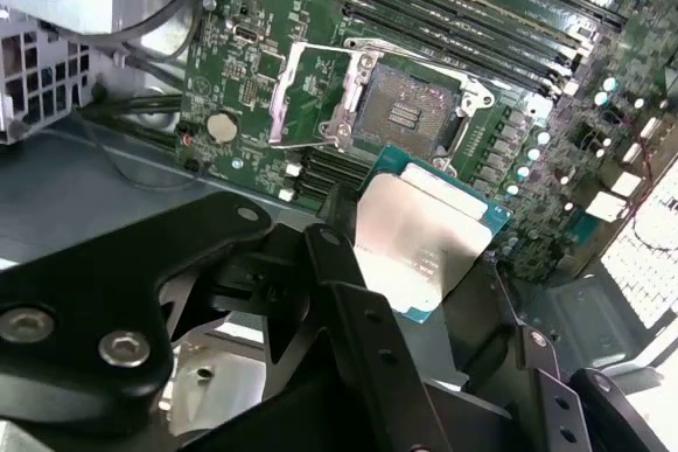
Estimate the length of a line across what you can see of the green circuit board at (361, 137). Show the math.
Physical size ≈ 30.0 cm
Endpoints: (180, 137), (627, 137)
Size in the image = 627 − 180 = 447 px
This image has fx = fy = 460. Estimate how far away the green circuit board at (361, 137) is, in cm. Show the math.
Depth = focal length × physical size / size in the image = 460 × 30.0 / 447 = 30.9 cm
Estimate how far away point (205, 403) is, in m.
0.41
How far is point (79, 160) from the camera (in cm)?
29.8
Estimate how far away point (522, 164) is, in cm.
32.4
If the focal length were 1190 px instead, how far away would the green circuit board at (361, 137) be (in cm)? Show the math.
Depth = focal length × physical size / size in the image = 1190 × 30.0 / 447 = 79.9 cm
